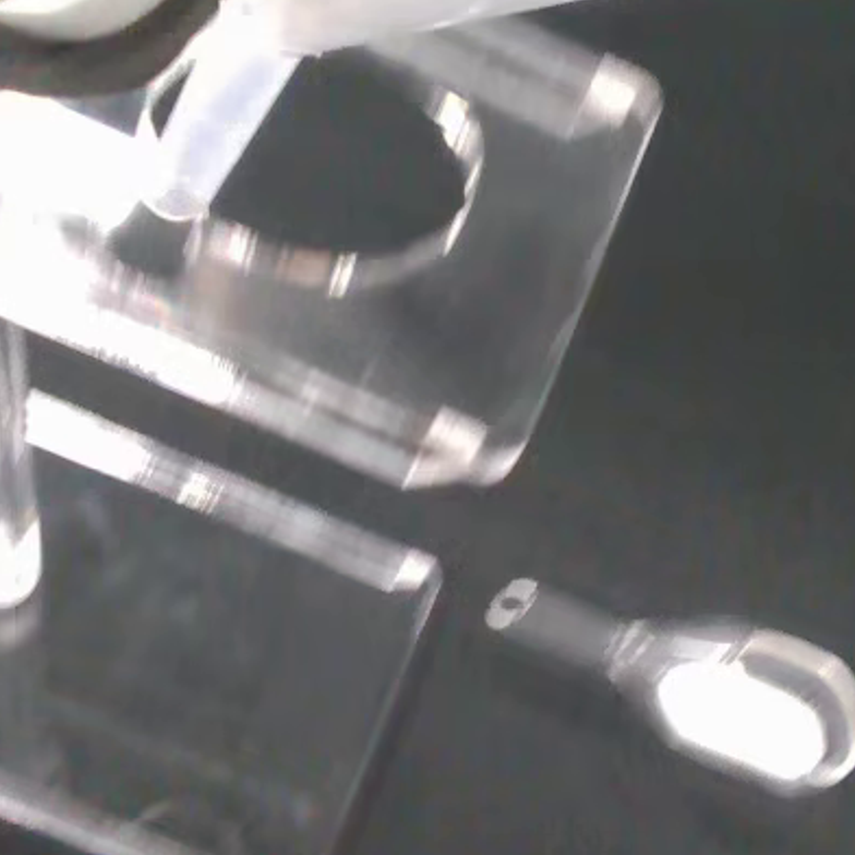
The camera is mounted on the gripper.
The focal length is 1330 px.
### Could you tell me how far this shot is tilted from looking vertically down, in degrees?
34

